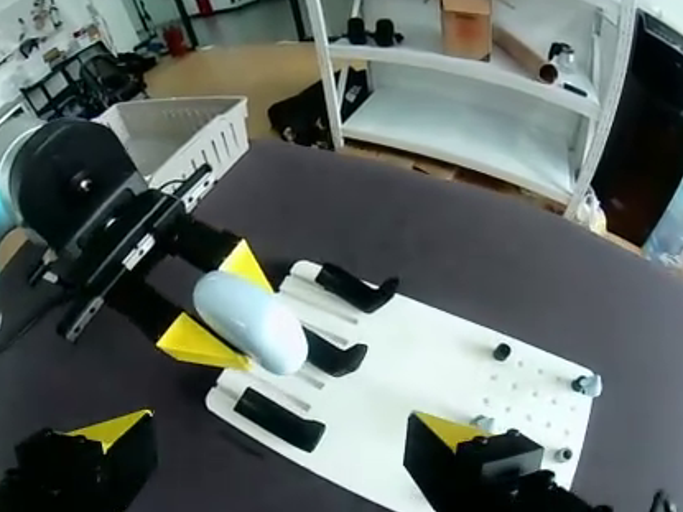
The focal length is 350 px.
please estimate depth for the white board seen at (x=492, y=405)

Its depth is about 0.229m.

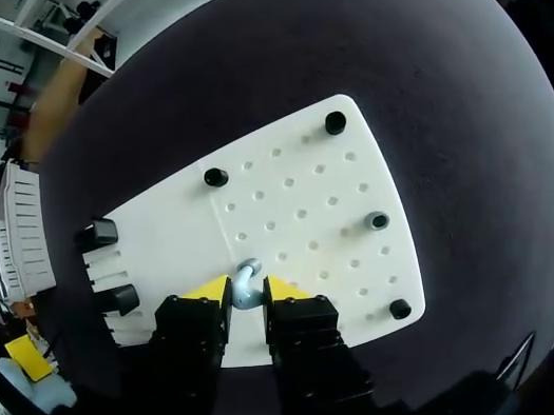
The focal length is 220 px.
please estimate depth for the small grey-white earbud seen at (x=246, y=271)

Its depth is about 0.126m.

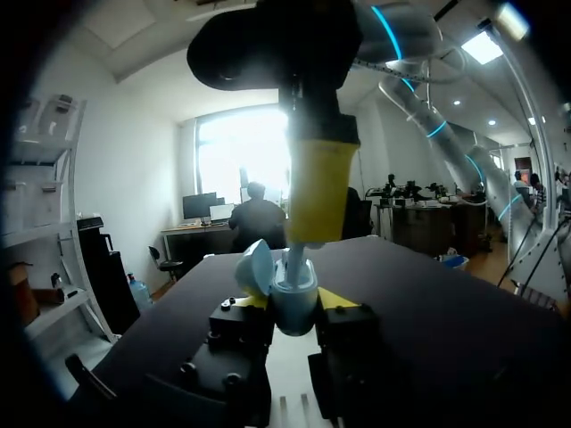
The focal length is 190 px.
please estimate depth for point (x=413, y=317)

Its depth is about 0.202m.

